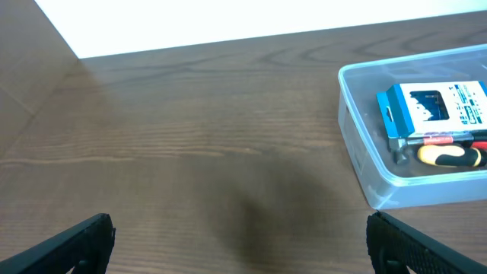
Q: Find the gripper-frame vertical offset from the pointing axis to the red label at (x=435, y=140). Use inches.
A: down: 3.0 inches
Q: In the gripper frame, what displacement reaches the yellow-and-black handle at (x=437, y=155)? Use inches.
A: right: 9.7 inches / down: 3.4 inches / forward: 8.0 inches
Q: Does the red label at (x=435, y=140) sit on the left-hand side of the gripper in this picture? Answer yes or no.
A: no
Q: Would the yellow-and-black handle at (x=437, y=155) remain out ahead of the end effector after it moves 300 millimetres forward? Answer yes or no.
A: no
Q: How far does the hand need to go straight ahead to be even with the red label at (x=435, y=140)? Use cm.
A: 22.3 centimetres
